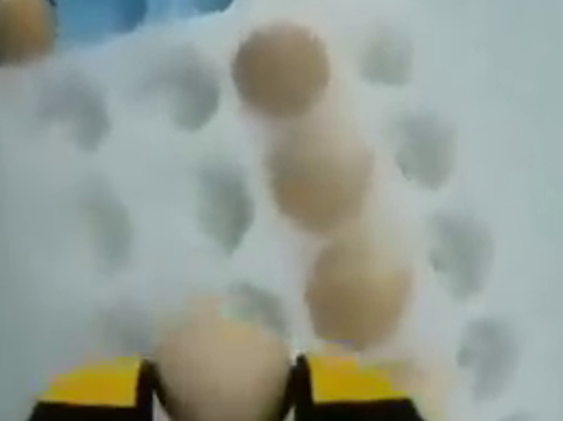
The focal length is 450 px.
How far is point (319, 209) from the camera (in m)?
0.18
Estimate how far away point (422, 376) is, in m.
0.16
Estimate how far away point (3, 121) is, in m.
0.19
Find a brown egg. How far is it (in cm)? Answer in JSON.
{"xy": [222, 368], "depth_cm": 9.6}
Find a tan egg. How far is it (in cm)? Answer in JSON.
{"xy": [284, 56], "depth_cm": 18.9}
